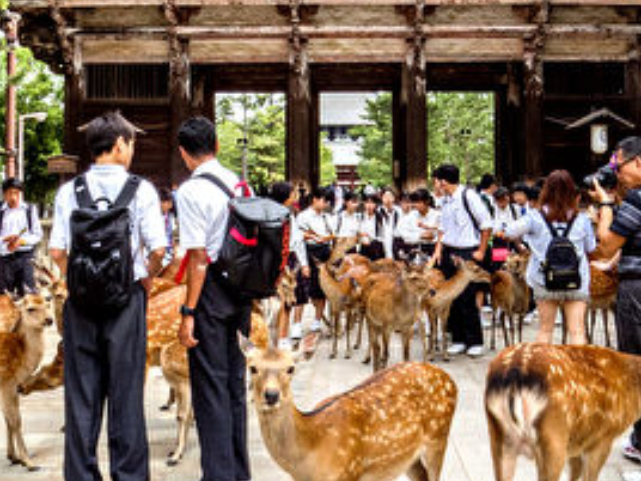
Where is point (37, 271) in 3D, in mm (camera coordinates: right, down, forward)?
(-3295, 344, 9400)

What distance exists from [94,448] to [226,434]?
73 centimetres

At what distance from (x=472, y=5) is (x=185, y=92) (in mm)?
6622

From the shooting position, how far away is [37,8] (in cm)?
1667

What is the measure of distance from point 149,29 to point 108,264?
13909 millimetres

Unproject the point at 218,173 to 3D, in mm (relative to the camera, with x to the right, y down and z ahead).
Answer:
(-593, -400, 4637)

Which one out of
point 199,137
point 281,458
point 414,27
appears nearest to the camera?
point 281,458

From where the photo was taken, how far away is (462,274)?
842 centimetres

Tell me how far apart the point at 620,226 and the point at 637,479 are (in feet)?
5.14

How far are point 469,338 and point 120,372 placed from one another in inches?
221

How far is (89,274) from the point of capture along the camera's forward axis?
4.23 metres

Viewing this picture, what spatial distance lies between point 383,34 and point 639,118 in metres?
6.00

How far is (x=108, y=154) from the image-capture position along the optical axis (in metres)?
4.56

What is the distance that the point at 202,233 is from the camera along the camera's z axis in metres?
4.50

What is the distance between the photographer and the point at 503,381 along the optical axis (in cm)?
346

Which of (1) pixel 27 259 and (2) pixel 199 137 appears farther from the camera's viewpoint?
(1) pixel 27 259

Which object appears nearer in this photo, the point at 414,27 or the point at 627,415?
the point at 627,415

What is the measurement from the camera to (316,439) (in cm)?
322

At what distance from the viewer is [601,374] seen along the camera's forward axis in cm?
376

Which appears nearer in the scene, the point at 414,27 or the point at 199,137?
the point at 199,137

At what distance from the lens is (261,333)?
242 inches

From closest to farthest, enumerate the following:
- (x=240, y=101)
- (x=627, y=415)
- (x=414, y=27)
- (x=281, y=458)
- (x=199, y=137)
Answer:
1. (x=281, y=458)
2. (x=627, y=415)
3. (x=199, y=137)
4. (x=414, y=27)
5. (x=240, y=101)

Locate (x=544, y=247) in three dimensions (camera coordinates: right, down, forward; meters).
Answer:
(1.83, 0.05, 6.33)
